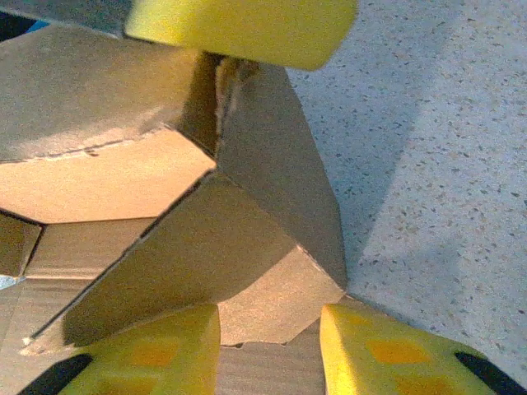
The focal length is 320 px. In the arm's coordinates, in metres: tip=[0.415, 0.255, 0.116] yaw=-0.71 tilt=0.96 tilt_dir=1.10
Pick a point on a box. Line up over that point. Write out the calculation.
Box: at (194, 115)
Where the gripper would land: (327, 338)
Error right in the image ≈ 0.000 m
Error up in the image ≈ 0.035 m
Image right, in the arm's axes = (cos(yaw), sin(yaw)) = (cos(-0.71), sin(-0.71)) = (0.758, -0.652)
Image up, in the arm's axes = (-sin(yaw), cos(yaw)) = (0.652, 0.758)
Move = error right · image right + error up · image up = 0.000 · (0.758, -0.652) + 0.035 · (0.652, 0.758) = (0.023, 0.027) m
New position = tip + move = (0.415, 0.255) + (0.023, 0.027) = (0.438, 0.282) m
Length of the move = √(0.023² + 0.027²) = 0.035 m
Already lined up (within 0.02 m)? 0.035 ≥ 0.02, so no
